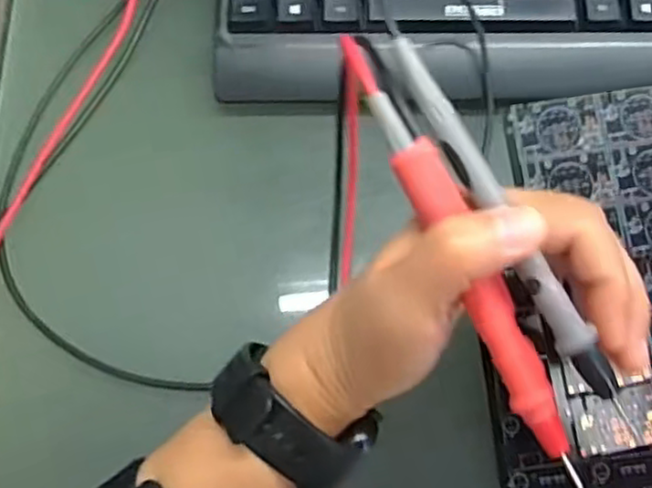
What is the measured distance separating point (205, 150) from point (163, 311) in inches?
4.08

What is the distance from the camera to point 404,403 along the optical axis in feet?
1.067

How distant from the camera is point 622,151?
27.5 centimetres

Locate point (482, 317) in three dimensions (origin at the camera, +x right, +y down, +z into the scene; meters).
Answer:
(0.050, 0.023, 0.220)

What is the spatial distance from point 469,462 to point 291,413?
0.344ft

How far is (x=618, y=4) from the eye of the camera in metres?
0.357

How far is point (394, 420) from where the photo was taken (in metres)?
0.327

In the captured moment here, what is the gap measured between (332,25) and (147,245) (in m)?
0.180

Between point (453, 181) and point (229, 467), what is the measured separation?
125 millimetres

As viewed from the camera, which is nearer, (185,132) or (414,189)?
(414,189)

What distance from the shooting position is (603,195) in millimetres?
275

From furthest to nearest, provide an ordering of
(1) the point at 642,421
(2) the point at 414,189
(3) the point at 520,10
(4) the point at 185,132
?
1. (4) the point at 185,132
2. (3) the point at 520,10
3. (1) the point at 642,421
4. (2) the point at 414,189

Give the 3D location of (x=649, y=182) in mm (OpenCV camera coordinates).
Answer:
(135, -25, 275)

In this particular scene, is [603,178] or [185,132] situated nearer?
[603,178]

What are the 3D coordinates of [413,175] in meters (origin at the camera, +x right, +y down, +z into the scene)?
(0.028, -0.022, 0.216)

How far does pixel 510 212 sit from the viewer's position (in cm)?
20.2

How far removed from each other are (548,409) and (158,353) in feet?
0.948

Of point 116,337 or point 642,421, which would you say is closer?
point 642,421

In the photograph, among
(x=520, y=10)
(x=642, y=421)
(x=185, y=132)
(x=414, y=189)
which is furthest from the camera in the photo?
(x=185, y=132)

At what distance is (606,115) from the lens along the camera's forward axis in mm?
278

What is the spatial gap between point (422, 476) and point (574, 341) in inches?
5.41

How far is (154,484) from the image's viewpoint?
260 millimetres

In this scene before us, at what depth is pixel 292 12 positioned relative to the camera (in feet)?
1.219
